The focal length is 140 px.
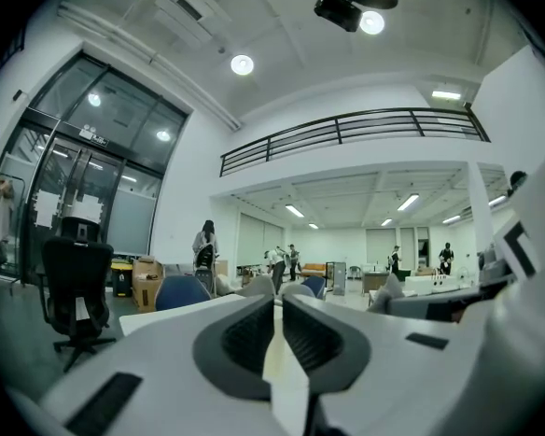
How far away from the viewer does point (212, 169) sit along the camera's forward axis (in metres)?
3.514

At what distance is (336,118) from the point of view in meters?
2.292

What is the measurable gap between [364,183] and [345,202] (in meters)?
1.179

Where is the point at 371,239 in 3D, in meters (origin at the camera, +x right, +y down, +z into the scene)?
(3.965, 0.825, 4.826)

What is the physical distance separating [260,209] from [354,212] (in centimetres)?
342.0

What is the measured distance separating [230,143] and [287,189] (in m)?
2.453

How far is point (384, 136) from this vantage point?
183.3 centimetres

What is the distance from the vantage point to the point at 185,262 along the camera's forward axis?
2414 mm

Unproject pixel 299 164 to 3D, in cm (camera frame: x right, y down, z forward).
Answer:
(45.0, -91.8, 231.2)

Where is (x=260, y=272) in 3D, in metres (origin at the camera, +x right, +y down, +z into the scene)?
(-0.398, 1.800, 4.457)

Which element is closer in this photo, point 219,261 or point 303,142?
point 303,142

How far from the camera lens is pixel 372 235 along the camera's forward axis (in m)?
4.836

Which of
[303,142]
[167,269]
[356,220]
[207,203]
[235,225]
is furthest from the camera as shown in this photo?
[356,220]

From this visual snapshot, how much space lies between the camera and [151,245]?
7.557 feet

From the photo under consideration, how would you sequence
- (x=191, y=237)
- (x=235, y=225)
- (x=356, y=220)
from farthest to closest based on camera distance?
(x=356, y=220) → (x=235, y=225) → (x=191, y=237)

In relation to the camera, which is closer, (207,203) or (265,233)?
(207,203)

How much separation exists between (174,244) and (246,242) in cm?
238.7

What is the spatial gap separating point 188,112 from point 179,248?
138.08 inches

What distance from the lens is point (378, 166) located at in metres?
1.741

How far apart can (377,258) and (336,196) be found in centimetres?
344.8

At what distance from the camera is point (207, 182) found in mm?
3383

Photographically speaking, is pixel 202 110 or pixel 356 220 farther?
pixel 356 220

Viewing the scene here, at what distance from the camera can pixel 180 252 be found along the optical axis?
2673 millimetres
